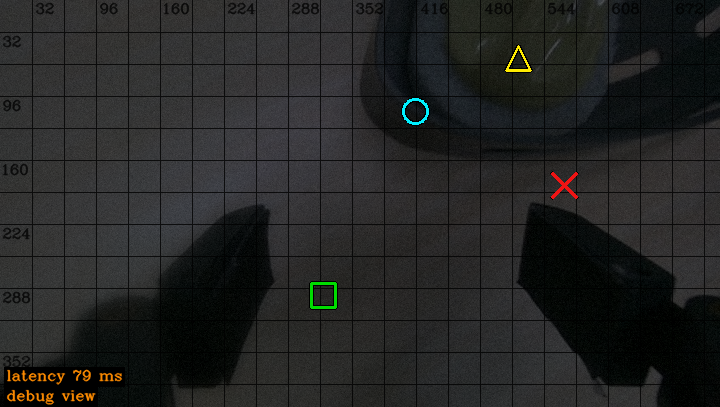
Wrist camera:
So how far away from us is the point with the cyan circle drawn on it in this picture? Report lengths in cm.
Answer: Maybe 12.4 cm.
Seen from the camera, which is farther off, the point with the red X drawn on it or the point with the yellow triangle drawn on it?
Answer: The point with the red X drawn on it, it's more distant.
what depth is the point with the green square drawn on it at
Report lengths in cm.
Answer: Maybe 15.4 cm.
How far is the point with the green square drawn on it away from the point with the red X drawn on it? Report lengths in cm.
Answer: Somewhere around 11.9 cm.
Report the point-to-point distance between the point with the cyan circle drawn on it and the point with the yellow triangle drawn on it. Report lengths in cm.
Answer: Best guess: 4.0 cm.
